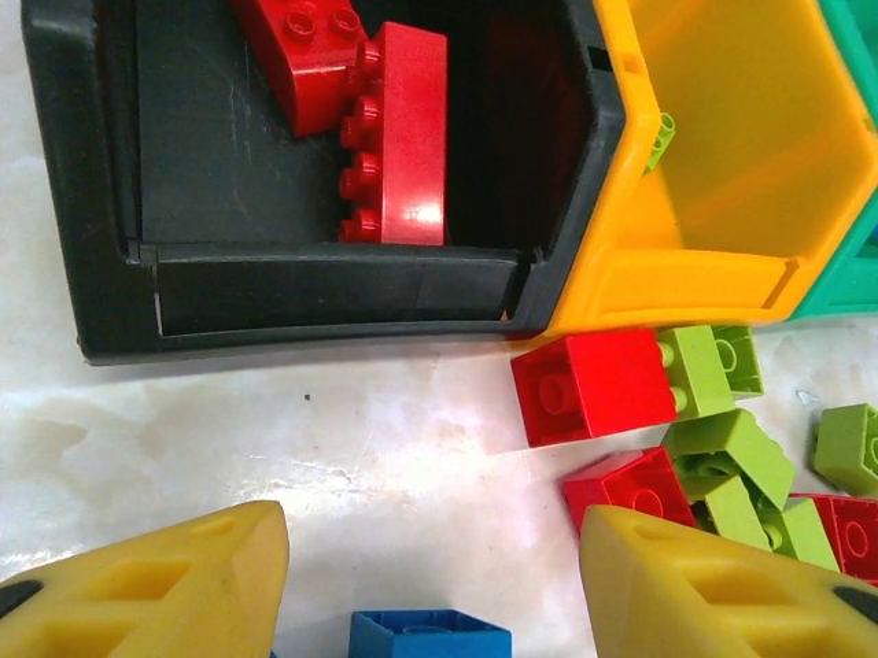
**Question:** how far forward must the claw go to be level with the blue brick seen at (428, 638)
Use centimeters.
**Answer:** Around 1.1 cm.

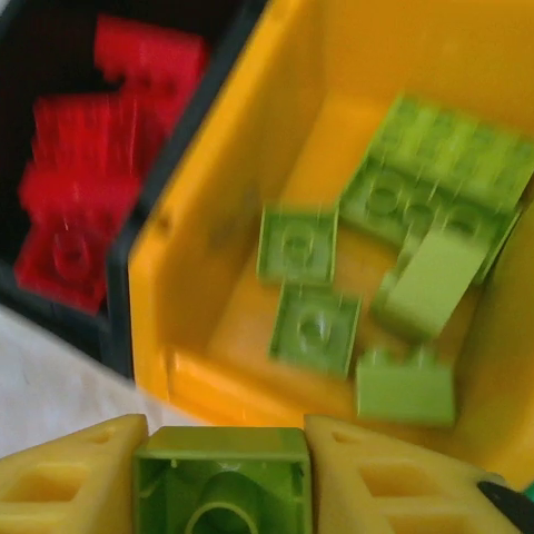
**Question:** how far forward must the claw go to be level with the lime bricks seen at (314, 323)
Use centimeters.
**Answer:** Around 7.8 cm.

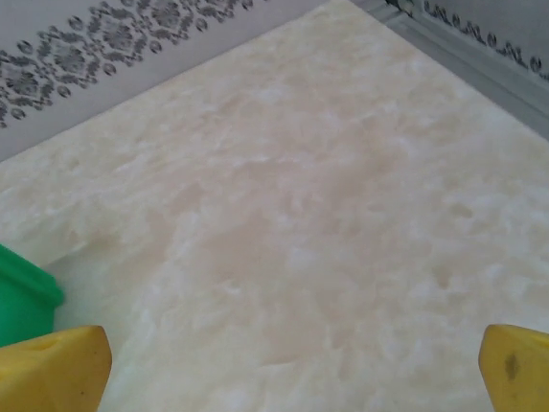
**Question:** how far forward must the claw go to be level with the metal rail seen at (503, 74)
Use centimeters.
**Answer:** Around 27.9 cm.

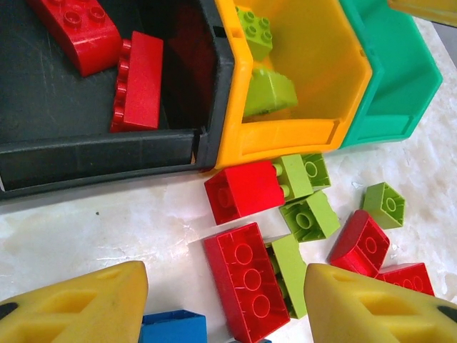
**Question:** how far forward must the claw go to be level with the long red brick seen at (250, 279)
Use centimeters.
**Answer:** Around 5.9 cm.

